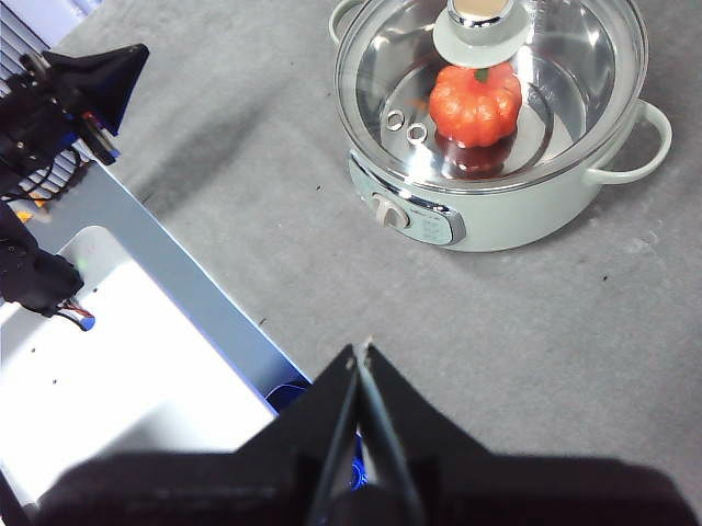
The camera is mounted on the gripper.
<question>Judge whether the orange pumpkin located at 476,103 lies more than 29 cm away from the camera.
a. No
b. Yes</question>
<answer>b</answer>
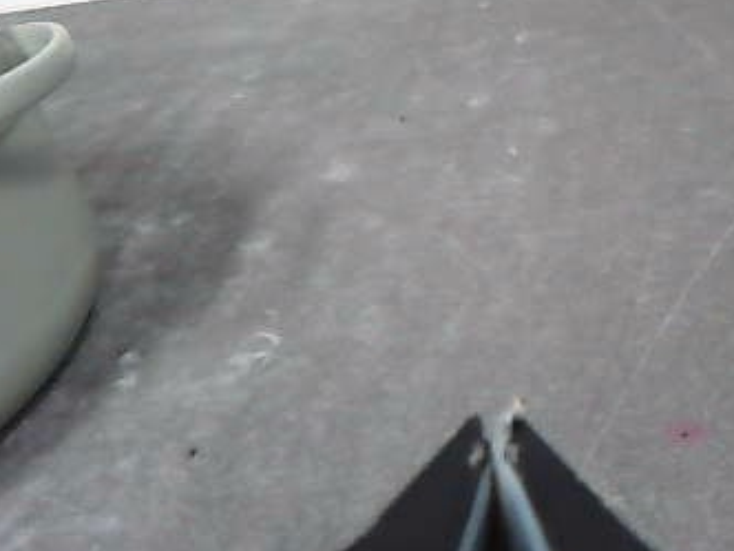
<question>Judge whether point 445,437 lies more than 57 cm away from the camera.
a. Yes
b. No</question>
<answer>b</answer>
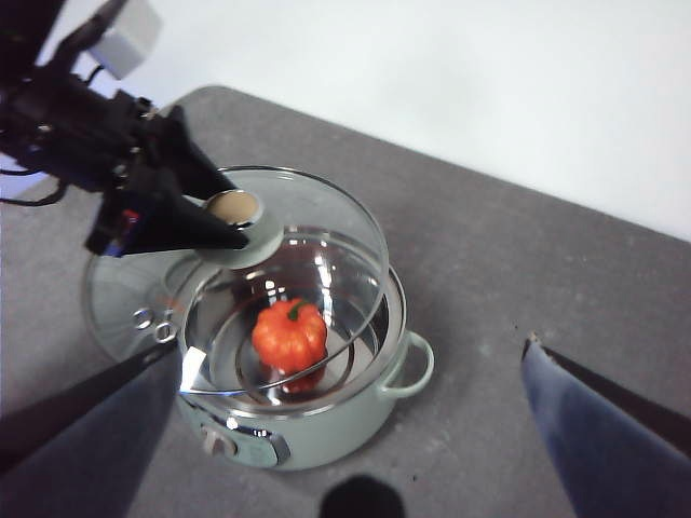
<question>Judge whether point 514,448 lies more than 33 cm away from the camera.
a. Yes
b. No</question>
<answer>a</answer>
